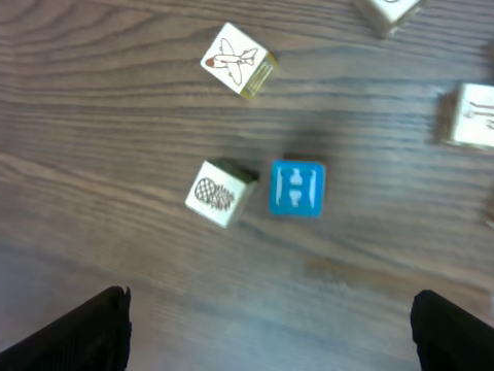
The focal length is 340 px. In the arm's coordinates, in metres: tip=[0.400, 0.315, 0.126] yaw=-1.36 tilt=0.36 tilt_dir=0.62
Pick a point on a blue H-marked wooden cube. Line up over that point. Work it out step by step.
Blue H-marked wooden cube: pixel (297, 190)
Spot straight below the gripper: (308, 217)
Offset right in the image ≈ -0.005 m
Offset up in the image ≈ 0.021 m
Image right, in the arm's axes = (cos(yaw), sin(yaw)) = (cos(-1.36), sin(-1.36)) = (0.209, -0.978)
Image up, in the arm's axes = (-sin(yaw), cos(yaw)) = (0.978, 0.209)
Move = offset right × image right + offset up × image up = -0.005 × (0.209, -0.978) + 0.021 × (0.978, 0.209) = (0.019, 0.009) m
Target = tip + move = (0.400, 0.315) + (0.019, 0.009) = (0.419, 0.324) m
Length of the move = √(0.019² + 0.009²) = 0.021 m
Lined up before moving (within 0.02 m)? 0.021 ≥ 0.02, so no
